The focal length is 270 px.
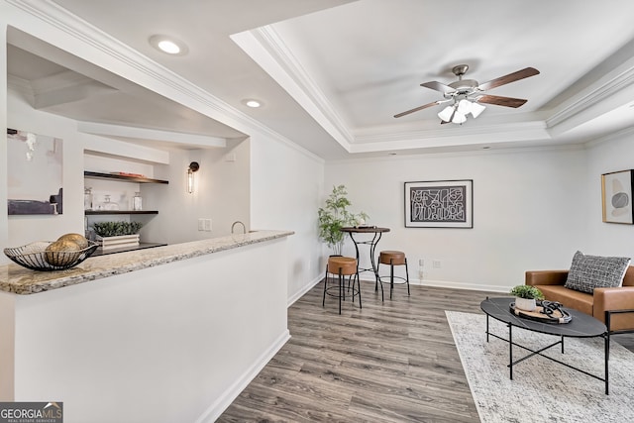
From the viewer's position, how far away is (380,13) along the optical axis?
182 cm

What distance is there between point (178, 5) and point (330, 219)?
4029 millimetres

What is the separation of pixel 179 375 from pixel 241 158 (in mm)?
2184

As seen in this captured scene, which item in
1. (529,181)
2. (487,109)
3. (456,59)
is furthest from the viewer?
(529,181)

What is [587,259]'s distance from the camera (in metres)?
3.00

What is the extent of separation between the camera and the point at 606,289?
96.8 inches

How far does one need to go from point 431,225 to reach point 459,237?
0.48 meters

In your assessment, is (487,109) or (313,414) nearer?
(313,414)

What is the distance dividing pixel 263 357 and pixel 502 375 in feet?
6.39

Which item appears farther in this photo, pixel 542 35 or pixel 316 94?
pixel 316 94

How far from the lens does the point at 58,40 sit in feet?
4.62

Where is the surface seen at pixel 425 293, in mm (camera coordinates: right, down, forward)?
(1721, 1305, 4355)

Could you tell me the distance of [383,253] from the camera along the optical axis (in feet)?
14.3

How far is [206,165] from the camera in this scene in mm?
3311

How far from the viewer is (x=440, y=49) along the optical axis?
7.29 feet

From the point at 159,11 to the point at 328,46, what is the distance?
1.23 metres

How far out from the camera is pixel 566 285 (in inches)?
121

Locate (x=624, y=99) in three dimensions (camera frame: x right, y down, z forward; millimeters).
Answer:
(2815, -1024, 2512)

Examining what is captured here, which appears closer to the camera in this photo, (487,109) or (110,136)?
(110,136)

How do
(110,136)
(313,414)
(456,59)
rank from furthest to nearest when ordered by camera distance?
1. (110,136)
2. (456,59)
3. (313,414)

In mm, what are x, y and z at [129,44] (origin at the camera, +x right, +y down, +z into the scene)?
(-1113, -993, 1628)

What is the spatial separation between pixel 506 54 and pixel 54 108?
3.80 m

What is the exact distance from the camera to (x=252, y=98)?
239 cm
